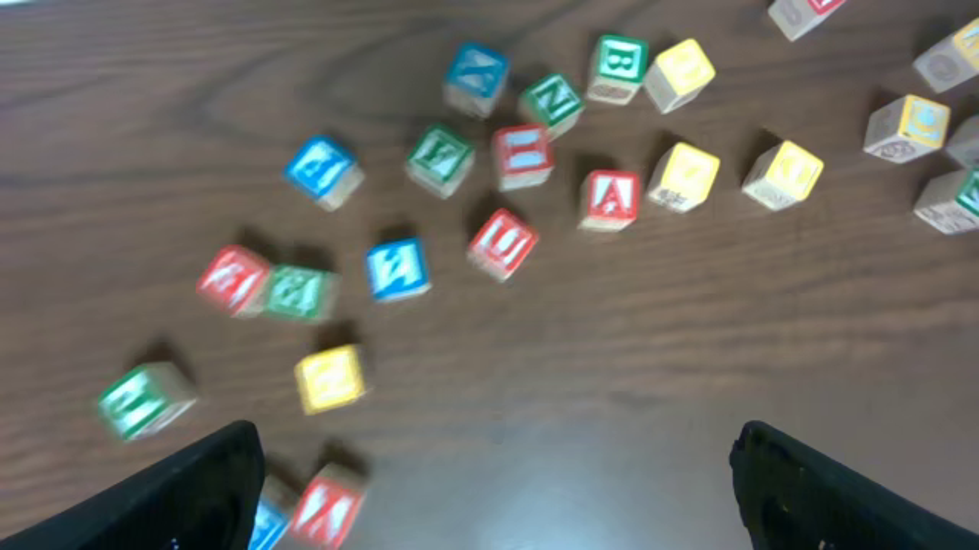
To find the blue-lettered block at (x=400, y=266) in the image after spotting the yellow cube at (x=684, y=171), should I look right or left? left
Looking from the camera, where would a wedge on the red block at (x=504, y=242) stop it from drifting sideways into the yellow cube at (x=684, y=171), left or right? right
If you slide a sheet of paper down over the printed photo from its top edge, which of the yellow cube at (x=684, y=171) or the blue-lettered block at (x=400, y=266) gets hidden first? the yellow cube
